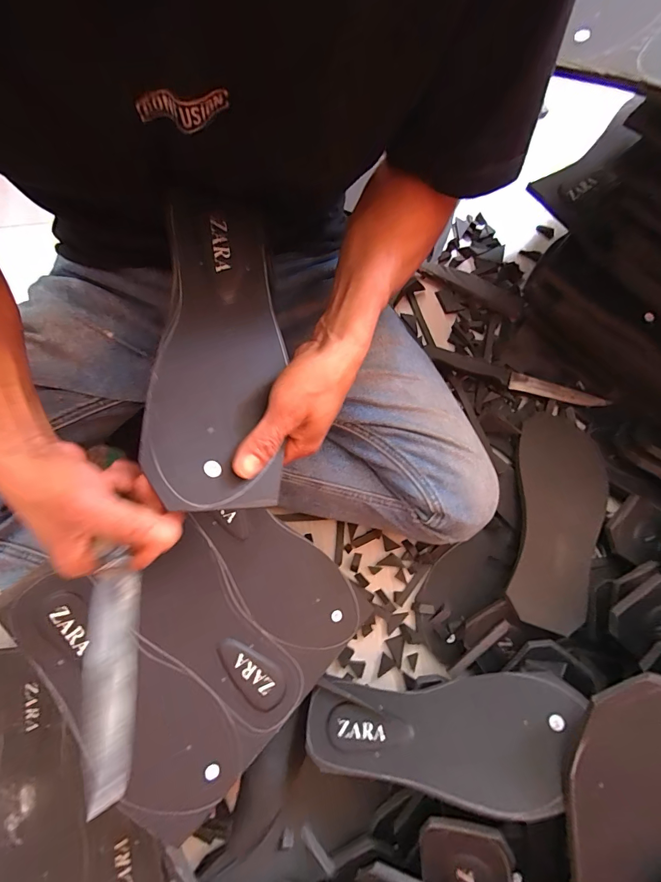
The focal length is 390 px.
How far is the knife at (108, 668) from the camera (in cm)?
23.6
